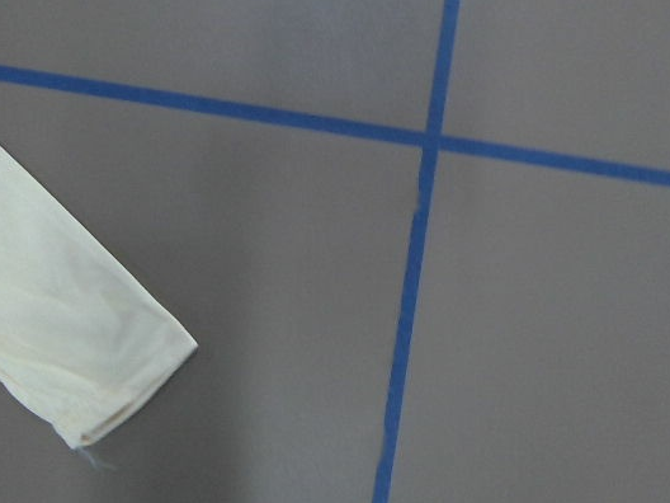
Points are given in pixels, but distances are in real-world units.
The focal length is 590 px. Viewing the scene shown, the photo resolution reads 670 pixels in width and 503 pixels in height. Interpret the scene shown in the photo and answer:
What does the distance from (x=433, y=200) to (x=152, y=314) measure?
0.190 m

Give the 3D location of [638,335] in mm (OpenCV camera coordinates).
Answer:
(195, 54, 384)

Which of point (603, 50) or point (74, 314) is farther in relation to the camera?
point (603, 50)

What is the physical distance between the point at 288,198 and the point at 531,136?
0.526ft

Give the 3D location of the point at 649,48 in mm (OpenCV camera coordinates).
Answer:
(203, -131, 386)

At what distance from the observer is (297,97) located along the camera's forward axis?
0.371 meters

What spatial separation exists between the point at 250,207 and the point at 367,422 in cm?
15.4

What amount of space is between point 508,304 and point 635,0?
0.213 m

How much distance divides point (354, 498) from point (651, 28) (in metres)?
0.357

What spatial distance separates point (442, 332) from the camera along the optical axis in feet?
1.232

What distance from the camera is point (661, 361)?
0.385 meters

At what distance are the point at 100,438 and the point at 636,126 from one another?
1.294 ft

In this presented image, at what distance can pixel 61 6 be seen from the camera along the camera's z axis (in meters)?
0.362

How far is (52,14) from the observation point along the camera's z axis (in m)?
0.361

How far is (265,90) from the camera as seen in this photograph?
37.0 centimetres

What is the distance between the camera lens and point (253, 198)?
0.368 meters

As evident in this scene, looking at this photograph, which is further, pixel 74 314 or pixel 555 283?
pixel 555 283

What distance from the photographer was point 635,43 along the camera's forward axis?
38.5 centimetres

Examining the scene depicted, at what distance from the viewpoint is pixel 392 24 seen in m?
0.375

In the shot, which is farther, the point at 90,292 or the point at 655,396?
the point at 655,396

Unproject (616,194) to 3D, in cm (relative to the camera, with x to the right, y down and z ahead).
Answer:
(18.1, -3.6, 38.4)
